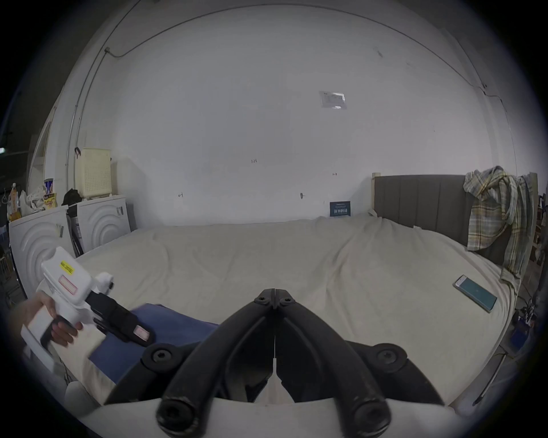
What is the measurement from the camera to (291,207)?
1.210m

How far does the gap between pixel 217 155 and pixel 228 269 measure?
959 millimetres

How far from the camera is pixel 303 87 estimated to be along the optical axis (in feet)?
3.328

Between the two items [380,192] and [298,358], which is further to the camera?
[380,192]

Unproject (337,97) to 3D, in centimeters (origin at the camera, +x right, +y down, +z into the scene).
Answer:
(52.8, -100.6, 102.3)

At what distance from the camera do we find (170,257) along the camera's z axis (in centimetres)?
57.3

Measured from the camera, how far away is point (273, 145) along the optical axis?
3.684 ft

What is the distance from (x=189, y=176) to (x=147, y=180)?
1.569 ft

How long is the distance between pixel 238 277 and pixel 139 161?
5.086 feet

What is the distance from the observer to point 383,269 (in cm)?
39.3

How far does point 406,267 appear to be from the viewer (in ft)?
1.214

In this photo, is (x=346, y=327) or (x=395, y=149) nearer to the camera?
(x=346, y=327)

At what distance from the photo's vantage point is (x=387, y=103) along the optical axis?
997 millimetres

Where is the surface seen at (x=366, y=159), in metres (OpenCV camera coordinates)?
(0.751, -0.485, 1.123)

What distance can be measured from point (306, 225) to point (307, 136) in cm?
67.4

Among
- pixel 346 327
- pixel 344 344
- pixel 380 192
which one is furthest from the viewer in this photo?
pixel 380 192

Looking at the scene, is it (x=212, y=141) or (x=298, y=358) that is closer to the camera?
(x=298, y=358)

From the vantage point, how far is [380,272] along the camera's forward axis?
0.385m

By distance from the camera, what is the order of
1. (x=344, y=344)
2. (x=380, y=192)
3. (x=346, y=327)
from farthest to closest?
(x=380, y=192) > (x=346, y=327) > (x=344, y=344)

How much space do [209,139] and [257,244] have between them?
3.129 feet

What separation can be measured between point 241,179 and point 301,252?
79.7 cm

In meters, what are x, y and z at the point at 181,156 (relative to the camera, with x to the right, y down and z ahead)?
(-0.761, -0.522, 1.139)

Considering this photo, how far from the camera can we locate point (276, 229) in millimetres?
932
